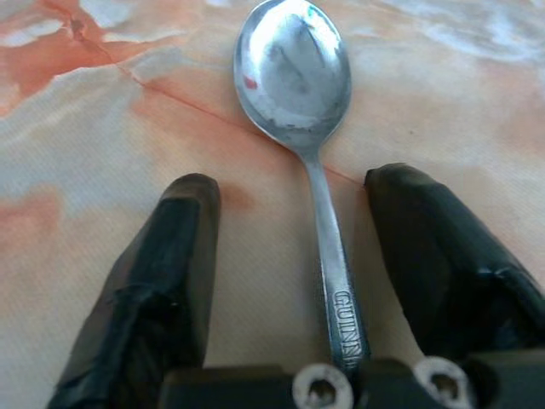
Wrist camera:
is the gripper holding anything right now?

no, its jaws are open and don't seem to be gripping anything.

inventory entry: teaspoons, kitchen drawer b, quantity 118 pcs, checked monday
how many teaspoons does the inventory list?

118 pcs

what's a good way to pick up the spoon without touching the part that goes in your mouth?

grip it by the handle

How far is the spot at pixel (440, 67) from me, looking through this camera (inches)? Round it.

roughly 6 in

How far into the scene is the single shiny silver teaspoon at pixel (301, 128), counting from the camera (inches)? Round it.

roughly 5 in

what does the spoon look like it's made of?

it looks like it's made of shiny metal, probably stainless steel.

